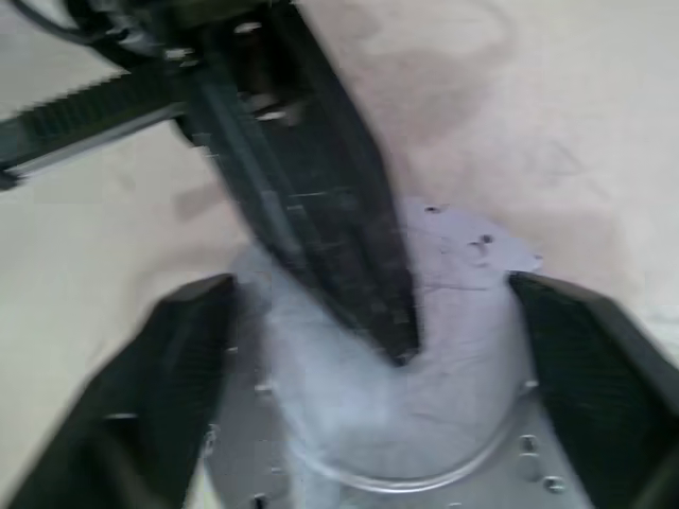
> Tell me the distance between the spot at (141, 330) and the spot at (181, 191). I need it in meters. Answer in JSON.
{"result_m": 0.09}
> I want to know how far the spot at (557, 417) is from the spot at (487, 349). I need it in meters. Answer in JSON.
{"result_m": 0.02}
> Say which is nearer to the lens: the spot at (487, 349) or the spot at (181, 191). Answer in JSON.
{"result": "spot at (487, 349)"}
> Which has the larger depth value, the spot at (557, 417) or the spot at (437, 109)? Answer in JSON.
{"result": "spot at (437, 109)"}
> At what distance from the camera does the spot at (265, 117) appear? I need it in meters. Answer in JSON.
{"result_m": 0.08}
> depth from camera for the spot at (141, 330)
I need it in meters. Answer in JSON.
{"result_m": 0.07}
